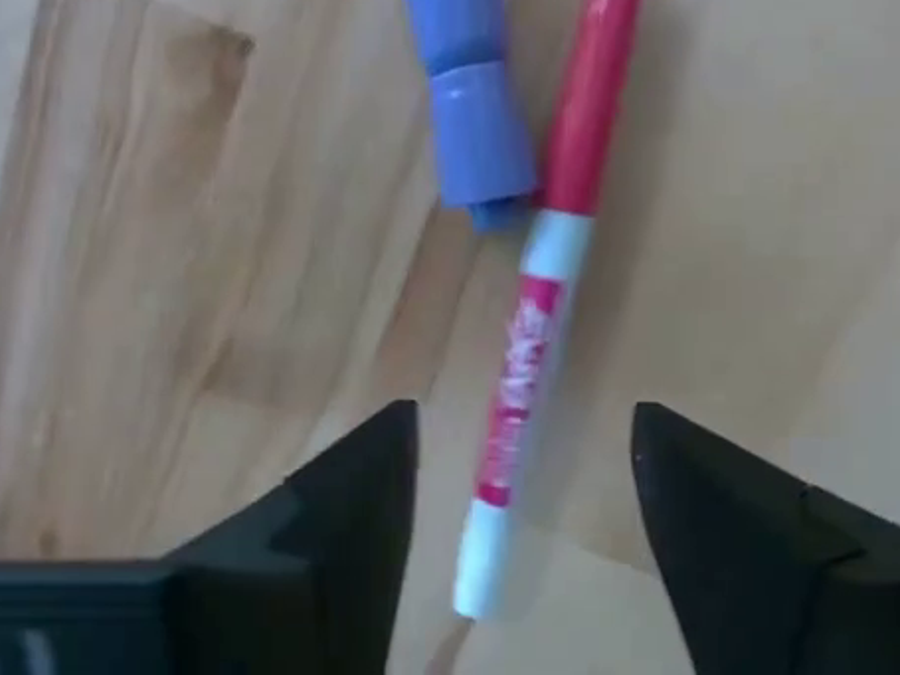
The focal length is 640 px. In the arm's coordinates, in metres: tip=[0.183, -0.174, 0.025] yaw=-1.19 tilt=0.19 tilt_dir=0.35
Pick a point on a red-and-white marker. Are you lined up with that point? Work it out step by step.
Red-and-white marker: pixel (531, 319)
Going straight down, the gripper lands at: (527, 401)
Error right in the picture ≈ 0.000 m
Error up in the picture ≈ 0.017 m
Picture right, in the arm's axes = (cos(yaw), sin(yaw)) = (cos(-1.19), sin(-1.19)) = (0.372, -0.928)
Picture up, in the arm's axes = (-sin(yaw), cos(yaw)) = (0.928, 0.372)
Move = error right × picture right + error up × picture up = 0.000 × (0.372, -0.928) + 0.017 × (0.928, 0.372) = (0.016, 0.006) m
New position = tip + move = (0.183, -0.174) + (0.016, 0.006) = (0.199, -0.168) m
Length of the move = √(0.016² + 0.006²) = 0.017 m
Lined up (within 0.02 m)? 0.017 < 0.02, so yes
